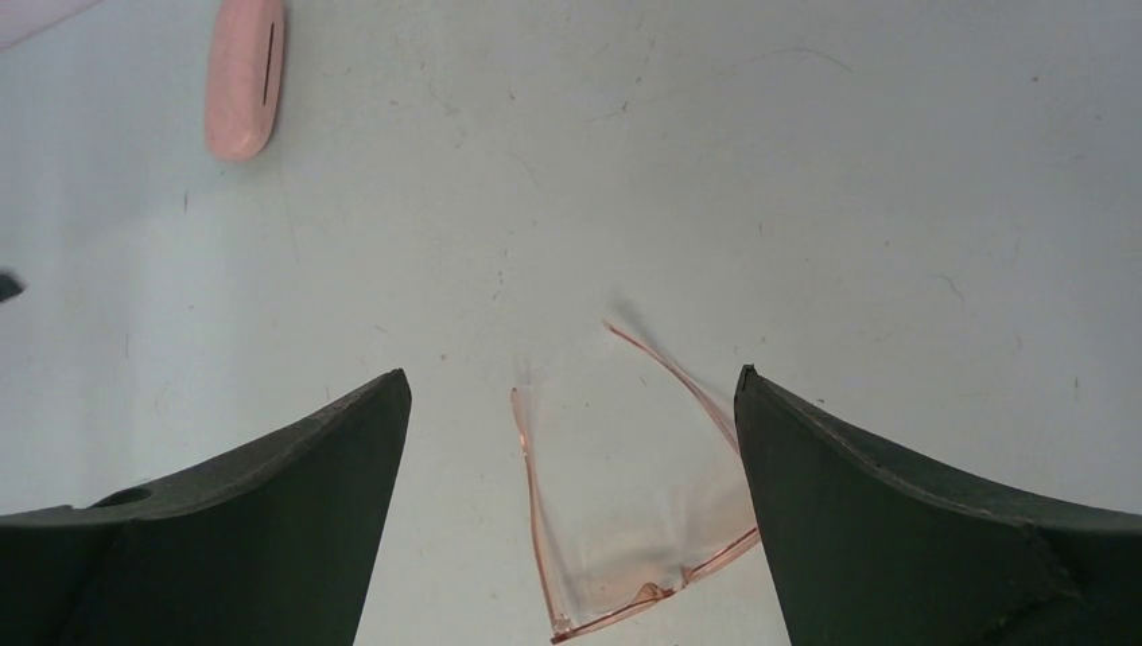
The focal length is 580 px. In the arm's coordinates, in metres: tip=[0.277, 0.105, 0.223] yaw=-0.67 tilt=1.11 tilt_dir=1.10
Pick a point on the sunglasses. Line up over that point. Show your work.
Sunglasses: at (632, 510)
Going straight down, the gripper lands at: (701, 410)
Error right in the image ≈ -0.043 m
Error up in the image ≈ -0.060 m
Image right, in the arm's axes = (cos(yaw), sin(yaw)) = (cos(-0.67), sin(-0.67)) = (0.784, -0.621)
Image up, in the arm's axes = (-sin(yaw), cos(yaw)) = (0.621, 0.784)
Move = error right * image right + error up * image up = -0.043 * (0.784, -0.621) + (-0.060) * (0.621, 0.784) = (-0.071, -0.020) m
Goal = tip + move = (0.277, 0.105) + (-0.071, -0.020) = (0.206, 0.085) m
Length of the move = sqrt((-0.071)^2 + (-0.020)^2) = 0.074 m
Lined up before the move (within 0.02 m)? 0.074 >= 0.02, so no
